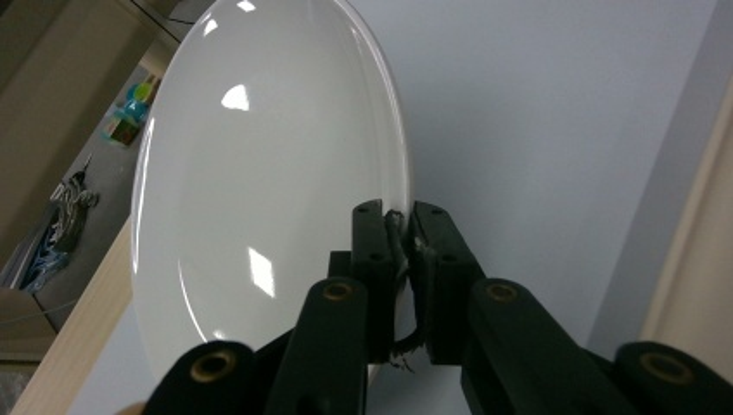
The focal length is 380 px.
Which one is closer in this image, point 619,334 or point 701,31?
point 619,334

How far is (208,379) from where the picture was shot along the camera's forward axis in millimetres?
52

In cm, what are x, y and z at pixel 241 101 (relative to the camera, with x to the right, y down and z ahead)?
(-6.4, -5.5, 19.2)

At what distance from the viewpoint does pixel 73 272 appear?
148.4cm

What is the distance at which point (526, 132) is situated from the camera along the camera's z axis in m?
0.163

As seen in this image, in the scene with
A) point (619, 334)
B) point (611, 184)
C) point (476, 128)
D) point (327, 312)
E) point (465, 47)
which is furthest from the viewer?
point (465, 47)

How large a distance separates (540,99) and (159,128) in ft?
0.658

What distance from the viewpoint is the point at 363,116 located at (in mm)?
143

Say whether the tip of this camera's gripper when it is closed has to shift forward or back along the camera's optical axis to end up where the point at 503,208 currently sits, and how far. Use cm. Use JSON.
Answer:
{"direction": "forward", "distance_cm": 4.0}

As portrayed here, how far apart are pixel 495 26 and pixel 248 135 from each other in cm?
14.2

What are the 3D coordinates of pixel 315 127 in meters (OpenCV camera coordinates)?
(-0.023, -0.037, 0.170)

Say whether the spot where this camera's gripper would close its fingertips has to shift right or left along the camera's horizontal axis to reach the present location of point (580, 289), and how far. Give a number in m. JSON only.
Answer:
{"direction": "right", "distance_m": 0.064}

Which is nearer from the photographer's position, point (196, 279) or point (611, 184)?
point (611, 184)

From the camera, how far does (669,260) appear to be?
119 millimetres

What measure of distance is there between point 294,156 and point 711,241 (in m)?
0.158

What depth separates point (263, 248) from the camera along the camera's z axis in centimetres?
18.7

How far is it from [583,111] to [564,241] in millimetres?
58

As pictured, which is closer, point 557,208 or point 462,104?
point 557,208

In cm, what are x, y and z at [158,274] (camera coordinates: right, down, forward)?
(-11.2, 3.6, 20.1)

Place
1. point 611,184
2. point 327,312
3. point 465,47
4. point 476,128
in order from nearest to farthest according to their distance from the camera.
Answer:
point 327,312
point 611,184
point 476,128
point 465,47

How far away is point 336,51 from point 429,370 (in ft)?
0.428

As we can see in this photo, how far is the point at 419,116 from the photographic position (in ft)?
0.644

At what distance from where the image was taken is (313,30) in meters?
0.160

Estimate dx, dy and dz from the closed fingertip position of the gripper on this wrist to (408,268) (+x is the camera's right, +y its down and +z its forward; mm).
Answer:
(0, 7, -26)

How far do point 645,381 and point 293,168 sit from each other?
6.06 inches

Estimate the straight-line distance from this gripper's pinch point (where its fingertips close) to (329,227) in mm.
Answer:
62

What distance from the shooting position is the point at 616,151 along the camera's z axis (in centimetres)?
14.2
